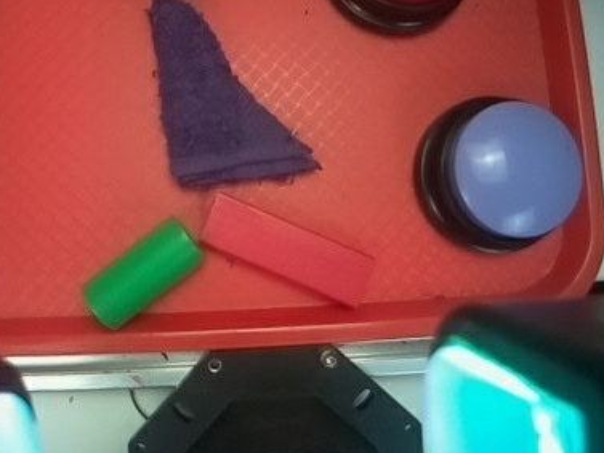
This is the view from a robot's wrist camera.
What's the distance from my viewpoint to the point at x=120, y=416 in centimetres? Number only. 27.8
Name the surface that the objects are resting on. A red textured tray
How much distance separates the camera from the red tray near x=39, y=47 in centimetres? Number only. 27.9
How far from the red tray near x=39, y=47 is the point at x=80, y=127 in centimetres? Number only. 5.4
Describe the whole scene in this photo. A red textured tray holds a purple cloth, a green cylinder, a red rectangular block and a blue dome-shaped button on a black base, with part of another black-based button at the top edge. Below the tray are a metal rail and a black bracket-like part. Dark gripper parts with glowing cyan areas show at the bottom corners.
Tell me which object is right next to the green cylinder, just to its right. The red rectangular block
